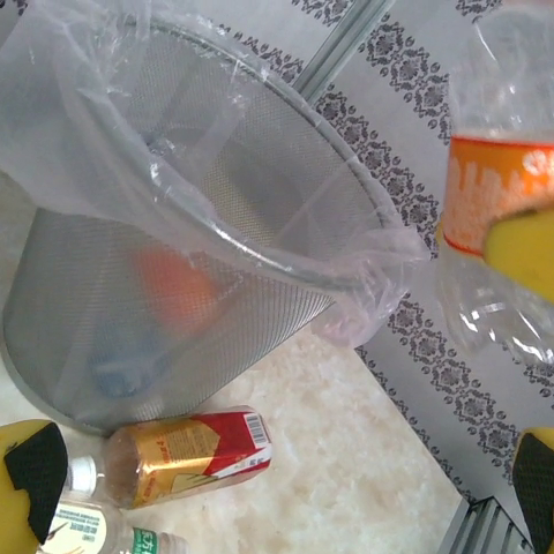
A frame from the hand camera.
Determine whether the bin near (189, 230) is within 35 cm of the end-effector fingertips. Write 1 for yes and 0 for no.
1

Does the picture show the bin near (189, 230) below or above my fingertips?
above

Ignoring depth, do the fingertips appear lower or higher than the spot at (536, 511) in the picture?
higher

